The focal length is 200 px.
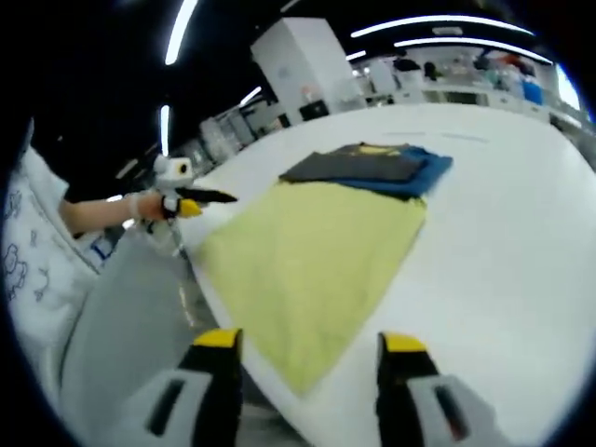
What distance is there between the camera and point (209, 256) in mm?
329

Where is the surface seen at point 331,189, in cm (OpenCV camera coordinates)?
(4.1, -8.7, 31.9)

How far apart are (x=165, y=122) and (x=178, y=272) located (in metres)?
5.123

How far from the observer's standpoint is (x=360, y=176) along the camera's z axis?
302 millimetres

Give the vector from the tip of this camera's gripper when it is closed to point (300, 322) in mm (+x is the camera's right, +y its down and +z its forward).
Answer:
(-17, 17, 35)

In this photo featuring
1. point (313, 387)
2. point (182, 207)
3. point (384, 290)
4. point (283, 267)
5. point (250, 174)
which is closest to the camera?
point (313, 387)

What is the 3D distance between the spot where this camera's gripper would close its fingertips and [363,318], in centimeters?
3.8

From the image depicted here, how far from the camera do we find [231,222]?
1.311 feet

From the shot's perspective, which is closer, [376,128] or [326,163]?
[326,163]

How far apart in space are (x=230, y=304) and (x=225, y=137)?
6.060 metres

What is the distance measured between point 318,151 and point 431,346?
1.842 feet

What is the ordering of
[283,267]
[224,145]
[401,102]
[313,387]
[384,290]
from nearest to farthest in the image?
[313,387] < [384,290] < [283,267] < [401,102] < [224,145]

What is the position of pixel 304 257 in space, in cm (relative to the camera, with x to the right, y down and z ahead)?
(-0.2, 1.9, 22.4)

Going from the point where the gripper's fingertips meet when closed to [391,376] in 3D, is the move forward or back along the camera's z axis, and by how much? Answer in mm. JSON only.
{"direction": "back", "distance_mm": 66}

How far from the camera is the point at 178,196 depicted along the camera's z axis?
330 mm

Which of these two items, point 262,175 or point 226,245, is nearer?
point 226,245

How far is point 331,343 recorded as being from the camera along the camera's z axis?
13.7 cm

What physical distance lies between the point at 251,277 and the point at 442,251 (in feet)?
0.716

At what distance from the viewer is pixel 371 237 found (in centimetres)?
20.2

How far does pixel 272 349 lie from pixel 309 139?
2.547ft

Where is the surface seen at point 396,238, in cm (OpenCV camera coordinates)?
(9.1, -0.2, 18.6)

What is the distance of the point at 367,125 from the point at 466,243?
2.061ft

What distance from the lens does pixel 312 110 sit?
230.5cm

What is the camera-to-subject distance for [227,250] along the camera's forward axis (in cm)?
31.3

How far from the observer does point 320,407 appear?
0.102 metres

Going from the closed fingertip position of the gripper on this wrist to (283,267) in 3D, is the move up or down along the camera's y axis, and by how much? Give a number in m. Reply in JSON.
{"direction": "up", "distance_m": 0.024}
